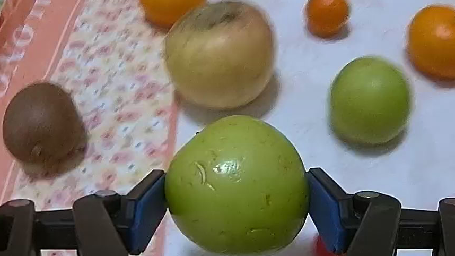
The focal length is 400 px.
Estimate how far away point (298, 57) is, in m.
0.299
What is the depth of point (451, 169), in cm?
22.7
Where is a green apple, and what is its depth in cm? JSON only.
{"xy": [237, 186], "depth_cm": 12.5}
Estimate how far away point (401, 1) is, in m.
0.342
